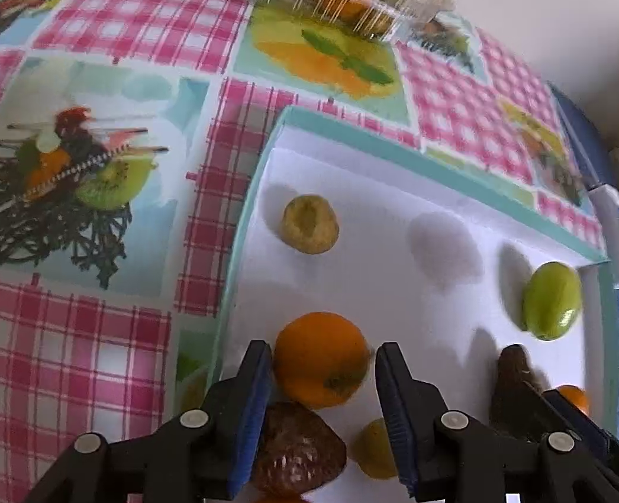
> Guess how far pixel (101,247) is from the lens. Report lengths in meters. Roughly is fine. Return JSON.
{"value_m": 0.13}
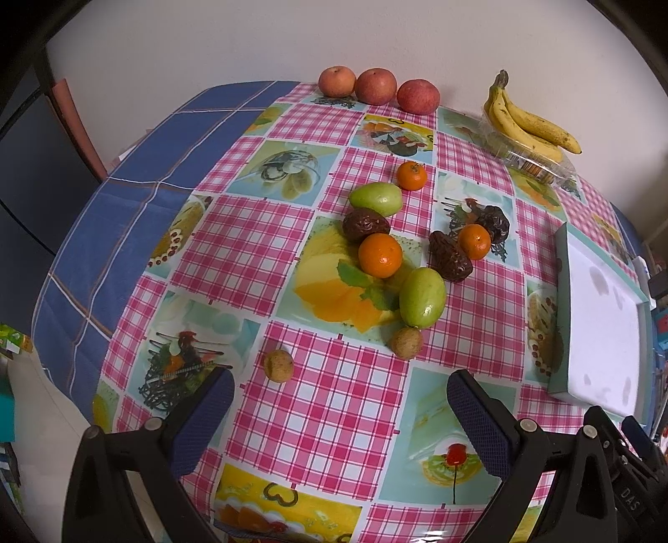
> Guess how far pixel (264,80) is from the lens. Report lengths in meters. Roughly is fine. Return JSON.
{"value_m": 0.43}
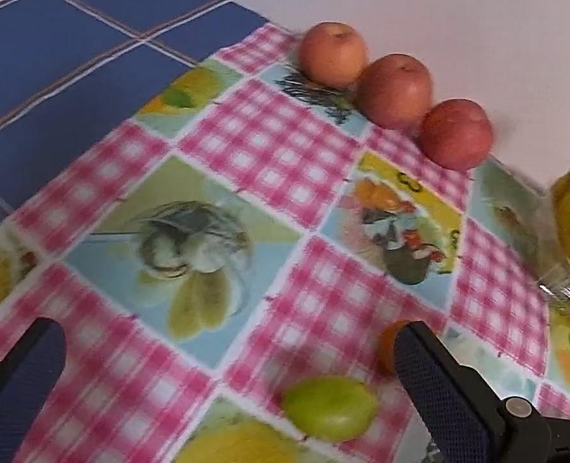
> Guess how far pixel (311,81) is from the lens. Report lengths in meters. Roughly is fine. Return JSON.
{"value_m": 0.39}
